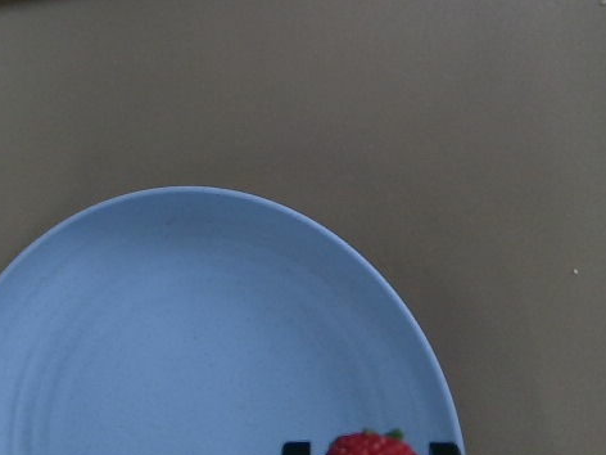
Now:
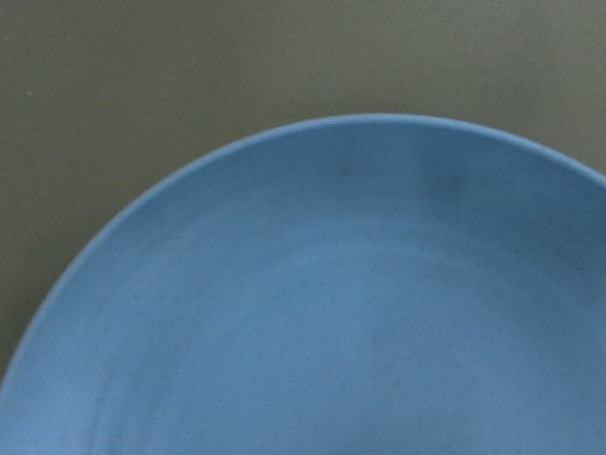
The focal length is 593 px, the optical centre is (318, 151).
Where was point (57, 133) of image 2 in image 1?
out of view
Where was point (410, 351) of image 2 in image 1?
[230, 345]
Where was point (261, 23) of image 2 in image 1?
[125, 109]
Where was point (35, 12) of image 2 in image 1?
out of view
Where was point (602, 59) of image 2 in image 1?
[367, 123]
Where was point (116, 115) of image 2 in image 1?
[26, 183]
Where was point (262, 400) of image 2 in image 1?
[130, 384]
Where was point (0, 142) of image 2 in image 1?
out of view
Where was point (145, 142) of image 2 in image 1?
[47, 201]
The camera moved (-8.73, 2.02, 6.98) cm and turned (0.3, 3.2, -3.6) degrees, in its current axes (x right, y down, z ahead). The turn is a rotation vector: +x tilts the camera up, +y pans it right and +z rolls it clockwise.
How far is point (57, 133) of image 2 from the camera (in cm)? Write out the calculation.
In image 1: out of view, so can't triangulate
Estimated depth: about 21.2 cm
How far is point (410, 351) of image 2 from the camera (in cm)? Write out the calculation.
In image 1: (230, 345)
Lens distortion: small
With the camera's turn undone = (230, 345) rotated by (-0.3, -3.2, 3.6) degrees = (183, 343)
Shift in x = 183 - 410 = -227 px
Pixels from centre = 183 - 318 = -135 px
Depth = (focal length * move right - pixels from centre * move ahead) / shift = (593 * (-8.73) - (-135) * 6.98) / (-227) = (-5176.89 - (-942.3)) / (-227) = -4234.59 / (-227) = 18.7 cm
